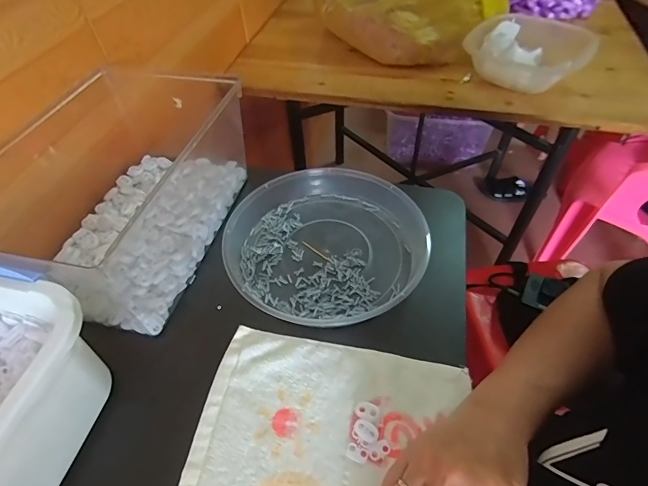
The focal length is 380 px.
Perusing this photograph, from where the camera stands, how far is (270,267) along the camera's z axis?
457 mm

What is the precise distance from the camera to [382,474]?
313mm

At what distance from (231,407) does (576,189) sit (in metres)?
1.342

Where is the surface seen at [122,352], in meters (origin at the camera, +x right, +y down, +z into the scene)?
(-0.203, 0.110, 0.384)

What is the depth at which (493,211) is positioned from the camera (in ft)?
5.044

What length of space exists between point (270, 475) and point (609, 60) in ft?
3.138

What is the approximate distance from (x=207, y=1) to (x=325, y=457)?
907 millimetres

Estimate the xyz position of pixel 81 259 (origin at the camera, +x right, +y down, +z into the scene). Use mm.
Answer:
(-291, 20, 458)

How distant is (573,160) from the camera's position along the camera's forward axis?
1403 millimetres

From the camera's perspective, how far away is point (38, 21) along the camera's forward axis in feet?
1.378

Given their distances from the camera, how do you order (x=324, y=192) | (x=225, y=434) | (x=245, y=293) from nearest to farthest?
(x=225, y=434)
(x=245, y=293)
(x=324, y=192)

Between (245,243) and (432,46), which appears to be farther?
(432,46)

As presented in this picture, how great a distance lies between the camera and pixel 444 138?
1.765 meters

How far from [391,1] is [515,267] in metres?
0.600

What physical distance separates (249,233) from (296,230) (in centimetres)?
6.0

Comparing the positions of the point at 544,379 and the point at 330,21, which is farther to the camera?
the point at 330,21

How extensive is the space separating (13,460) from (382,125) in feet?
5.878

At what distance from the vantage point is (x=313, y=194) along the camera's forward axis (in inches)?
21.24

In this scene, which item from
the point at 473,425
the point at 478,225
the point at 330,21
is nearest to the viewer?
the point at 473,425

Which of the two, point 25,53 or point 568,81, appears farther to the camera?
point 568,81

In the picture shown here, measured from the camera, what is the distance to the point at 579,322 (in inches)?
13.81

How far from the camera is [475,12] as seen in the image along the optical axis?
2.644 feet

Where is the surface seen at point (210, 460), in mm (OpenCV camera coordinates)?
(-97, 186, 325)
